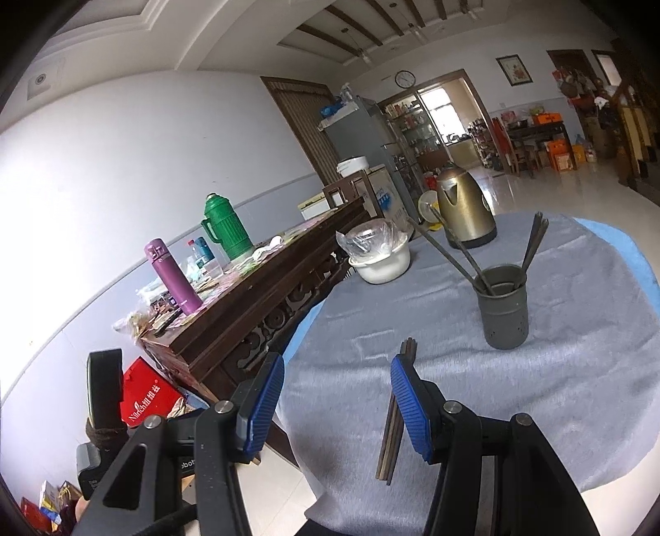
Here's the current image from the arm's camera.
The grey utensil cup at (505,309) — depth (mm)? 269 mm
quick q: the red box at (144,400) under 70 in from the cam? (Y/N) Y
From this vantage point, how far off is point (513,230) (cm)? 56.2 cm
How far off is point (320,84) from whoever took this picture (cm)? 306.4 cm
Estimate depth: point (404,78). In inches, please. 123.7 in
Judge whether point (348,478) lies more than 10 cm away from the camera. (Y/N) Y
